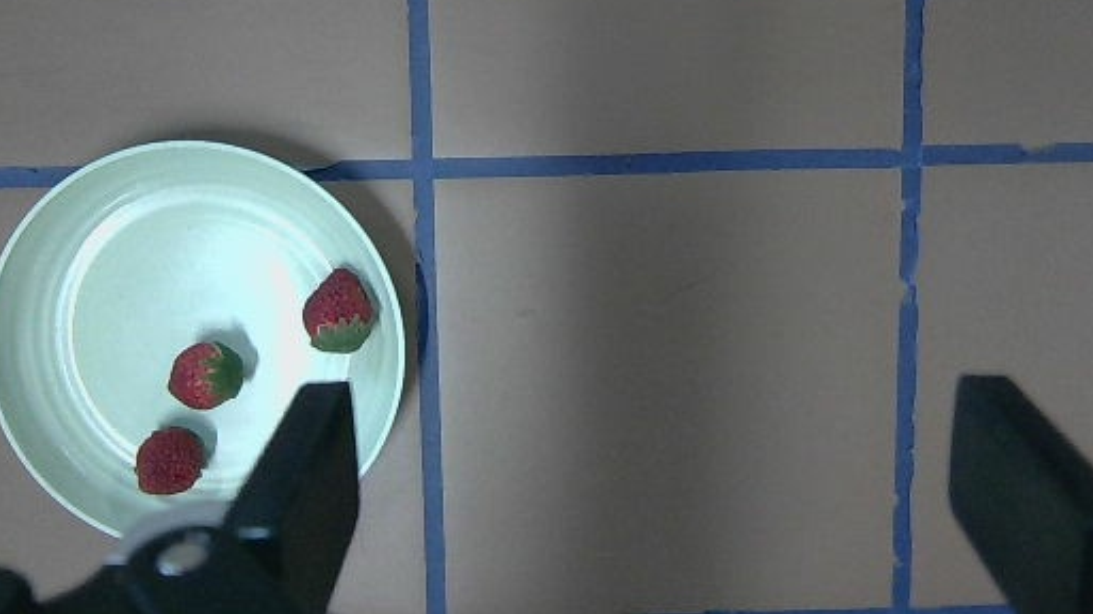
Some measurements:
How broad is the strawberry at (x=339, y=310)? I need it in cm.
About 3.6 centimetres.

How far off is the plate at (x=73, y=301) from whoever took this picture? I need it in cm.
About 47.7 centimetres.

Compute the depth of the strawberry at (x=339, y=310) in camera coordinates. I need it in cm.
About 45.5 centimetres.

